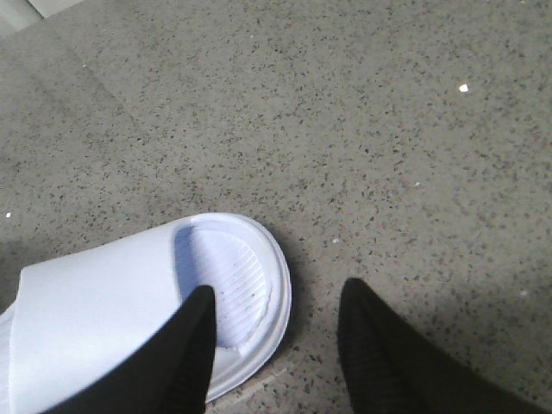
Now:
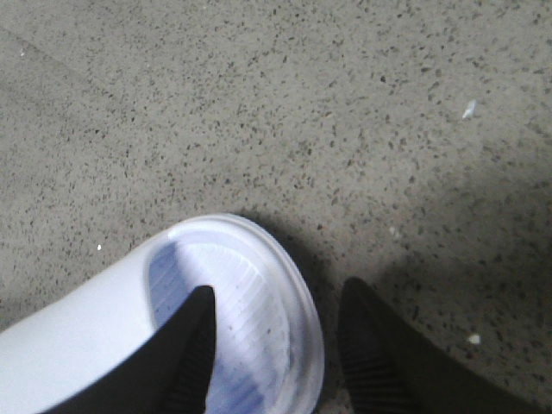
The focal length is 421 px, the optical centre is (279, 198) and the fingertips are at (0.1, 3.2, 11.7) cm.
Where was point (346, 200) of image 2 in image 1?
[324, 224]
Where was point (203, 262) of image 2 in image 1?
[212, 243]
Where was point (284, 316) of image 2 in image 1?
[267, 285]
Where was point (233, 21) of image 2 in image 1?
[268, 87]
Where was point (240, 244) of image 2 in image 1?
[246, 232]
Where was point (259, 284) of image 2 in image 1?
[252, 262]
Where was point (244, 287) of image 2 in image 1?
[240, 265]
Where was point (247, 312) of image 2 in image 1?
[238, 282]
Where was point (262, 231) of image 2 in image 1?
[262, 229]
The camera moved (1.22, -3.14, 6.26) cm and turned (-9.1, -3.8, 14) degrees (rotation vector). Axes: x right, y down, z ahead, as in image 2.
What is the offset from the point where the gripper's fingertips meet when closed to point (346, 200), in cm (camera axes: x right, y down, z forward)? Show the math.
In image 1: (324, 224)
Lens distortion: small
Corrected for the turn = (324, 224) rotated by (9.1, 3.8, -14) degrees = (349, 142)
Disparity in y = 142 - 200 = -58 px
Pixels from centre = 142 - 198 = -56 px
Depth = (focal length * move down - pixels from centre * move ahead) / disparity = (421 * (-3.14) - (-56) * 6.26) / (-58) = (-1321.94 - (-350.56)) / (-58) = -971.38 / (-58) = 16.7 cm
Right of the camera = (x - centre x) * depth / focal length = (346 - 279) * 16.7 / 421 = 2.7 cm
Down from the camera = (y - centre y) * depth / focal length = (200 - 198) * 16.7 / 421 = 0.1 cm
From the fingertips = (right, down, depth) - fingertips = (2.7, 0.1, 16.7) - (0.1, 3.2, 11.7) = (2.6, -3.1, 5.0) cm
Between the fingers? no
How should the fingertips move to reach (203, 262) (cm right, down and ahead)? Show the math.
In image 1: (212, 243)
Lens distortion: small
Corrected for the turn = (212, 243) rotated by (9.1, 3.8, -14) degrees = (245, 188)
Disparity in y = 188 - 262 = -74 px
Pixels from centre = 188 - 198 = -10 px
Depth = (focal length * move down - pixels from centre * move ahead) / disparity = (421 * (-3.14) - (-10) * 6.26) / (-74) = (-1321.94 - (-62.6)) / (-74) = -1259.34 / (-74) = 17.0 cm
Right of the camera = (x - centre x) * depth / focal length = (203 - 279) * 17.0 / 421 = -3.1 cm
Down from the camera = (y - centre y) * depth / focal length = (262 - 198) * 17.0 / 421 = 2.6 cm
From the fingertips = (right, down, depth) - fingertips = (-3.1, 2.6, 17.0) - (0.1, 3.2, 11.7) = (-3.2, -0.6, 5.3) cm
Between the fingers? no
